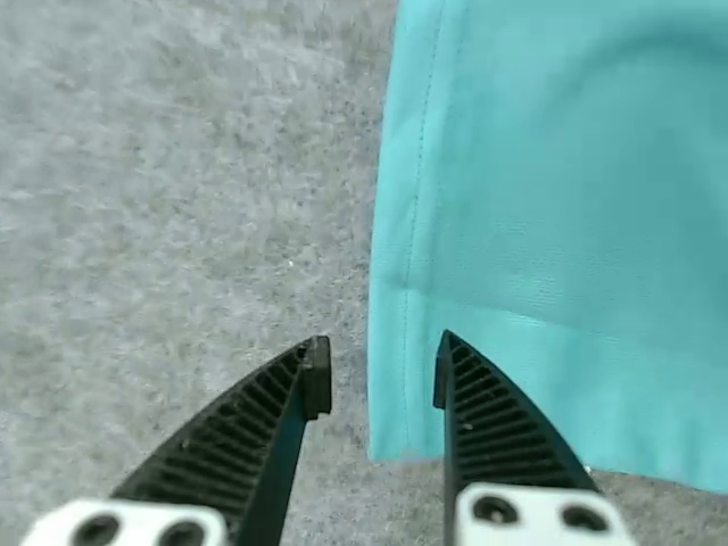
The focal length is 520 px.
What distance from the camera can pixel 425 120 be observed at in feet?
0.49

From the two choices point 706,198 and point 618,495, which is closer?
point 706,198

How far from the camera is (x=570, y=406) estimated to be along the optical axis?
0.17 metres

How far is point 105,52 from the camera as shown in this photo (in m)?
0.15

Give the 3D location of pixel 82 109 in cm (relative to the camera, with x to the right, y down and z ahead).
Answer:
(-8.2, -4.8, 15.8)

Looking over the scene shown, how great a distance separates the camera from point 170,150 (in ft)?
0.52

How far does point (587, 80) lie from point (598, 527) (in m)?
0.12

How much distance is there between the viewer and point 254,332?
0.17 meters

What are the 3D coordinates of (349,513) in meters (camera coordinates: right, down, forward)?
(-0.001, 0.088, 0.188)

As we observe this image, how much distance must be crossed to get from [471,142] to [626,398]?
9.8 cm

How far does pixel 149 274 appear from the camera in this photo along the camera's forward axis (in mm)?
169

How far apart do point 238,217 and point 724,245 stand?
14.9 centimetres

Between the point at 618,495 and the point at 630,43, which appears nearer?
the point at 630,43

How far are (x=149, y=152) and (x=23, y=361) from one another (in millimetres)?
86

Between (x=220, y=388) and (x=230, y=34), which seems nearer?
(x=230, y=34)

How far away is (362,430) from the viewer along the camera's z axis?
7.05 inches

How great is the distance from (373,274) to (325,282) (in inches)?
0.70

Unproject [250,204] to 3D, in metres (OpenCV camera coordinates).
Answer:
(-0.031, -0.020, 0.162)

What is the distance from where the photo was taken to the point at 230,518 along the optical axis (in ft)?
0.25

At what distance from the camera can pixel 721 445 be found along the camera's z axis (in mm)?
174

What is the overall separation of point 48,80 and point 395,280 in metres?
0.12
